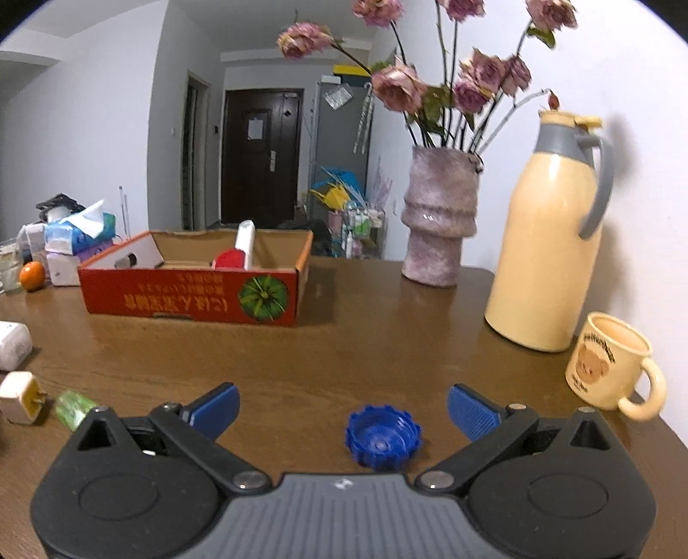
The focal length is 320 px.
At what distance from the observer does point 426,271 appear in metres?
0.54

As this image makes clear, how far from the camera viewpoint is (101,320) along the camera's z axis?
1.129ft

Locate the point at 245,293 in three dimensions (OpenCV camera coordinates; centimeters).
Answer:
(-11.4, -1.9, 35.4)

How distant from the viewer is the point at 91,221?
0.45 metres

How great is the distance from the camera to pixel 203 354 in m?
0.31

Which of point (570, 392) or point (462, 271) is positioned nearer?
point (570, 392)

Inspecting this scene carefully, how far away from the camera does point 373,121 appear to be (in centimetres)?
255.2

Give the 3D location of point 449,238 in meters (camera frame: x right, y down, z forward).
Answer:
(0.173, -0.120, 0.503)

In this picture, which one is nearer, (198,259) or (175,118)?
(198,259)

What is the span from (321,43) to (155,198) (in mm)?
2813

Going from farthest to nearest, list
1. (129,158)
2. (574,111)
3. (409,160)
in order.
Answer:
(129,158) → (409,160) → (574,111)

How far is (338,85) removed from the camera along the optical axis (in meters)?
2.44

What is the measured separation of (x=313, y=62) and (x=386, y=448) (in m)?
4.99

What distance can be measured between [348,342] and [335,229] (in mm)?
2387

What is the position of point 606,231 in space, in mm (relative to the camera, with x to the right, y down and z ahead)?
(432, -131, 387)

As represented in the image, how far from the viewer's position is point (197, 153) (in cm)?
339.9

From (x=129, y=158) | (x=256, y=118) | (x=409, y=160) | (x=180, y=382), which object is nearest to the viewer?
(x=180, y=382)

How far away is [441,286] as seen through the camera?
0.55 m

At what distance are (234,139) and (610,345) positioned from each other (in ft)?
16.09

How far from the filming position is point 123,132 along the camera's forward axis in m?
1.96

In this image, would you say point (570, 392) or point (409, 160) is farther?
point (409, 160)

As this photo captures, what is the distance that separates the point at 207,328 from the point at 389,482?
34.9cm

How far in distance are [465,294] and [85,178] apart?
10.652 ft
